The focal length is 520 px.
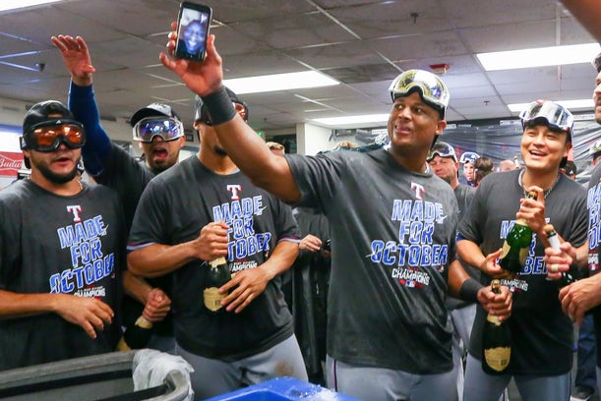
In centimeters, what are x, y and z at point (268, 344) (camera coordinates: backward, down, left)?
(-263, 73, 17)

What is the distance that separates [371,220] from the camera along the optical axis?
2.24m

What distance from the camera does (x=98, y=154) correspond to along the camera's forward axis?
2917mm

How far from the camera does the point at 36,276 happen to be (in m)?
2.34

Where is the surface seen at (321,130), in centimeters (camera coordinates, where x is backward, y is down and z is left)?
(-1658, -225, -66)

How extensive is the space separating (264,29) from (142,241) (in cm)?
497

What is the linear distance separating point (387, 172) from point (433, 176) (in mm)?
295

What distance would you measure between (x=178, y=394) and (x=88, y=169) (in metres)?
2.04

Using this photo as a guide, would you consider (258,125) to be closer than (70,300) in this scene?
No

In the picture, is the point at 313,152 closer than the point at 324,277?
No

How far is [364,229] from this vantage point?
223 centimetres

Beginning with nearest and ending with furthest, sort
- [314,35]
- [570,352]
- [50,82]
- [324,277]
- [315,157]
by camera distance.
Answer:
[315,157], [570,352], [324,277], [314,35], [50,82]

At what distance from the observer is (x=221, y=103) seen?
166 cm

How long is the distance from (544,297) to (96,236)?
225 centimetres

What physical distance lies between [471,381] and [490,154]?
11.7 meters

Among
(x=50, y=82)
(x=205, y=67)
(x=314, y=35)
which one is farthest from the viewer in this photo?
(x=50, y=82)

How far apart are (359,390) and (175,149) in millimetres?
2069

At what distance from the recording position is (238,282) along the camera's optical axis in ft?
8.27

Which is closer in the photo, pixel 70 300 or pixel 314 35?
pixel 70 300

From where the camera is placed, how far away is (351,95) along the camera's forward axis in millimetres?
11582

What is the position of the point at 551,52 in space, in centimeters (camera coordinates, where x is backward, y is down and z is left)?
(-821, -234, -396)

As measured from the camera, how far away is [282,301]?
111 inches

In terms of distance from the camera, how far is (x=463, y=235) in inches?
116
